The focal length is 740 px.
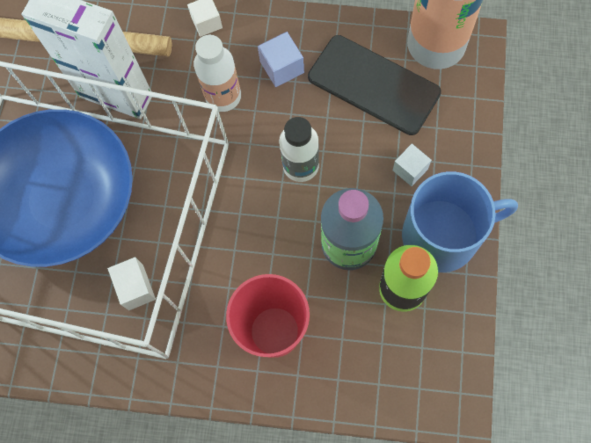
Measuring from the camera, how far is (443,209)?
2.869ft

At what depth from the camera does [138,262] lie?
2.773 ft

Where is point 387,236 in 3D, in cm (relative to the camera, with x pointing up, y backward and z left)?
(-1.7, -87.2, -10.9)

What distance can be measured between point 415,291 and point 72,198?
0.429m

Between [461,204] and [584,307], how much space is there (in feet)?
2.686

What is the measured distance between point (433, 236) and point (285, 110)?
0.242 m

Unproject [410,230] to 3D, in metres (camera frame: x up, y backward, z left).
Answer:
(-0.010, -0.804, -0.126)

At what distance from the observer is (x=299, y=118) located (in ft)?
2.647

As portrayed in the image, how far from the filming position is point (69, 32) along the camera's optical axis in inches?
29.87

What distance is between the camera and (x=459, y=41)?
879 mm

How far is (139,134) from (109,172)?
6.4 centimetres

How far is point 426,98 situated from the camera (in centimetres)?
91.4

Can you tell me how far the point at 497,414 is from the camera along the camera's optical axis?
1.483m

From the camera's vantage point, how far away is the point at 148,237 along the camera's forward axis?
883 mm

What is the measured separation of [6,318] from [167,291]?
0.184 m

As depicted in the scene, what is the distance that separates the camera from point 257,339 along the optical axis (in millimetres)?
838

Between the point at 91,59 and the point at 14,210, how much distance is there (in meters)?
0.217

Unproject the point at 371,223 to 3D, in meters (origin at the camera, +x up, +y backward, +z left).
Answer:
(-0.002, -0.756, -0.078)
